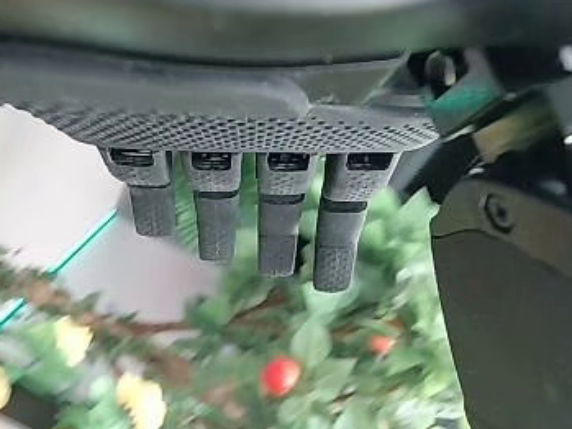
From where this photo was taken, how far away is pixel (69, 85)?
about 6.3 centimeters

How far away does pixel (10, 66) sit from the point where this was shot?
about 6.0 centimeters

Give me the range from the camera to pixel (453, 238).
about 8.1 centimeters

If you stretched a string from pixel (133, 126) straight to pixel (531, 141), how long would it be?
about 6.0 centimeters

how far apart pixel (471, 287) and pixel (69, 85)
about 6.5 centimeters

Depth estimate for pixel (558, 321), please.
about 6.8 centimeters

how far away is pixel (133, 126) from the camera in this shot
about 8.8 centimeters

Say the depth of pixel (471, 287).
about 8.2 centimeters

